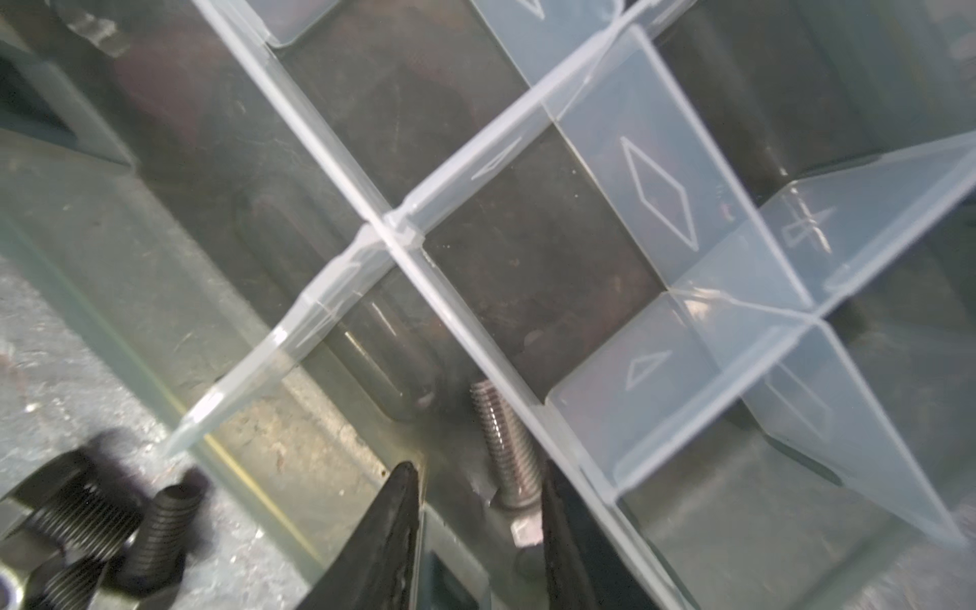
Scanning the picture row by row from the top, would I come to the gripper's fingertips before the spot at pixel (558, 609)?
Yes.
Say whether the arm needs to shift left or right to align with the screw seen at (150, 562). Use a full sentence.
Relative to the gripper, the screw seen at (150, 562) is on the left.
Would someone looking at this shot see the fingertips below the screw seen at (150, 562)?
No.
